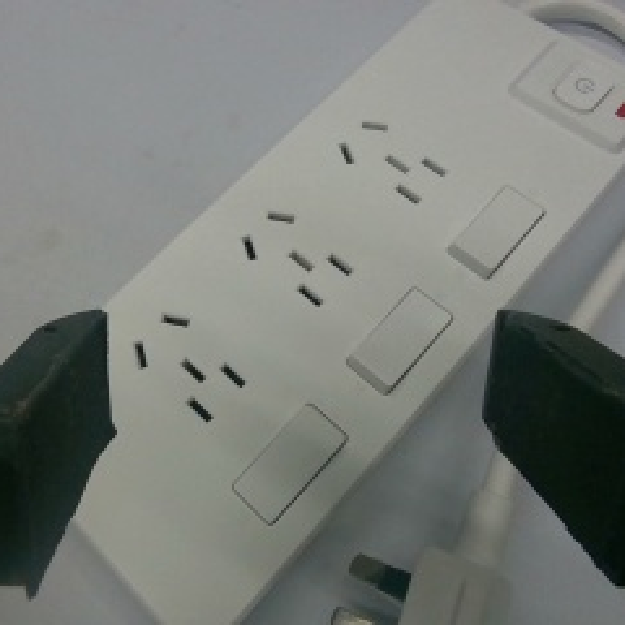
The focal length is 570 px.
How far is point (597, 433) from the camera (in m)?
0.073
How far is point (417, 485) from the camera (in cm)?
16.4
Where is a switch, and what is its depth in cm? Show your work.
Pixel: (415, 324)
Edge pixels: (381, 324), (418, 356)
Size in the image = sqrt((418 - 381)**2 + (356 - 324)**2) = 49 px
Actual size ~ 1.3 cm
Depth = focal length * actual size / size in the image = 570 * 1.3 / 49 = 15.1 cm
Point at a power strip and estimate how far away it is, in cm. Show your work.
Pixel: (298, 321)
Edge pixels: (225, 193), (442, 381)
Size in the image = sqrt((442 - 225)**2 + (381 - 193)**2) = 287 px
Actual size ~ 8.5 cm
Depth = focal length * actual size / size in the image = 570 * 8.5 / 287 = 16.9 cm
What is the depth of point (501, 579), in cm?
13.0
